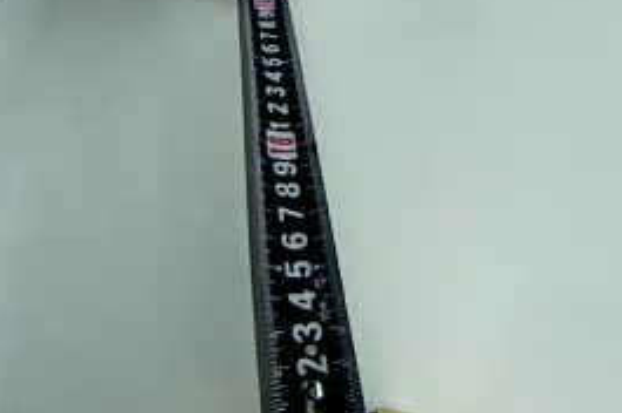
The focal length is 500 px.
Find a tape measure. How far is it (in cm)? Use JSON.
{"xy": [306, 357], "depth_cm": 11.9}
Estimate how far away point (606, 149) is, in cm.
17.7
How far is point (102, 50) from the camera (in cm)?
23.7
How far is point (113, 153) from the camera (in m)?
0.19
